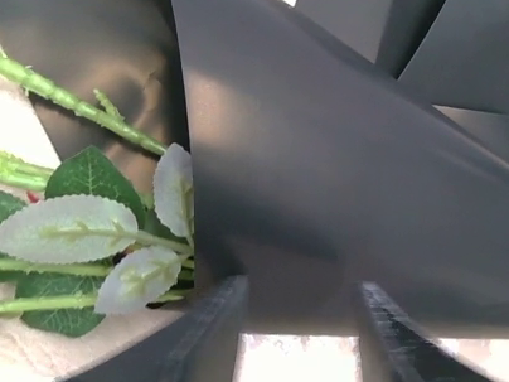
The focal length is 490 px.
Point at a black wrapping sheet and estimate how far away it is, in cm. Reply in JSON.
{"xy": [335, 180], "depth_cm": 15.6}
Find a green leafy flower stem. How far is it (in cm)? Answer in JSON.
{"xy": [30, 80], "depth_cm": 17.4}
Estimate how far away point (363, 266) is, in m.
0.172
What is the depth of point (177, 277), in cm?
16.8
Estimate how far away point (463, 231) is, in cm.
19.0
